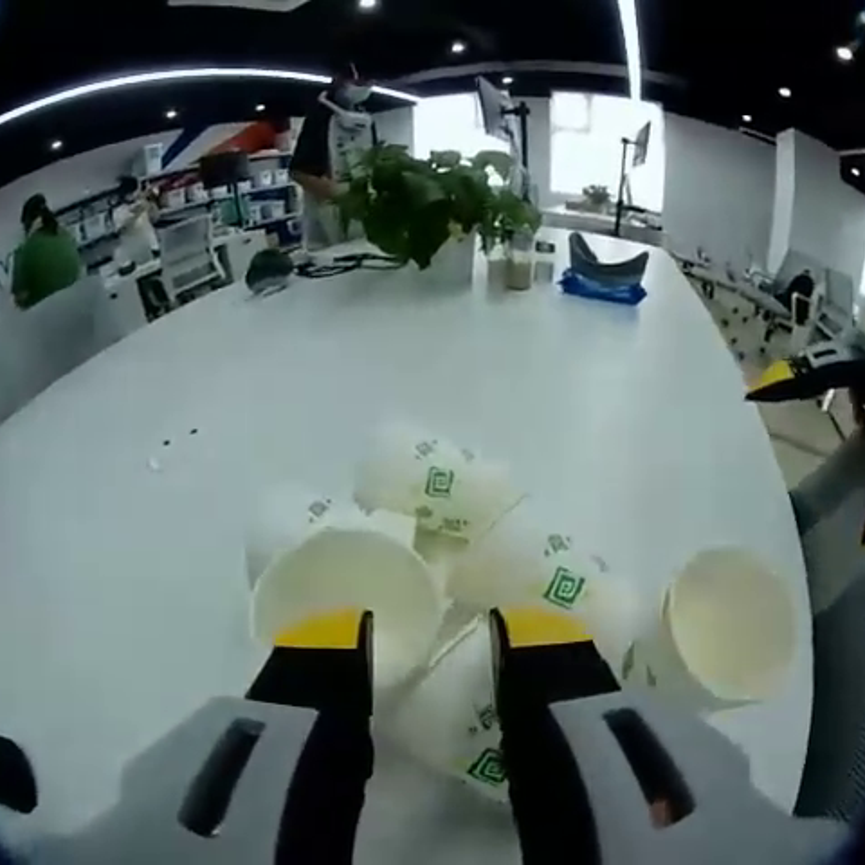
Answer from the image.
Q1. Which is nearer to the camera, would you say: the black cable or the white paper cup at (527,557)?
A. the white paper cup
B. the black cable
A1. A

